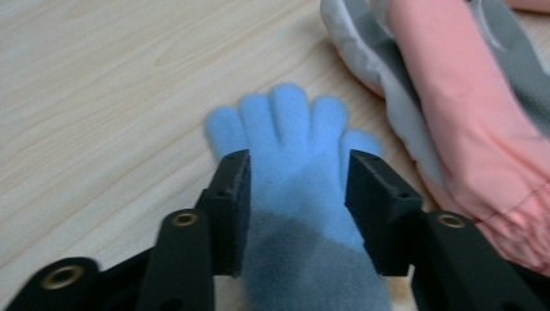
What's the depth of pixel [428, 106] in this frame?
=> About 11.6 cm.
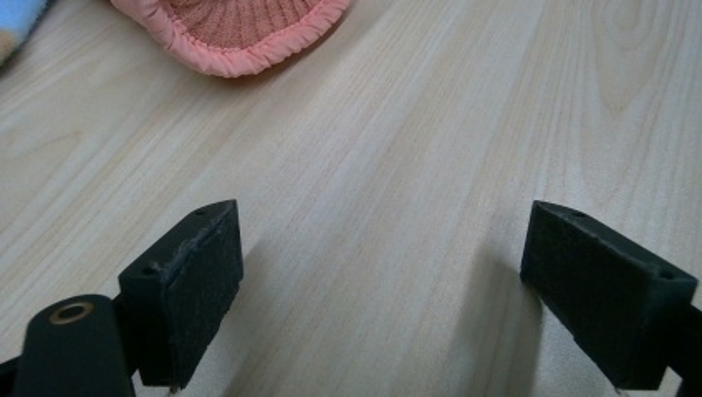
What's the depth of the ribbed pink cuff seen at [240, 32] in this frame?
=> About 12.8 cm.
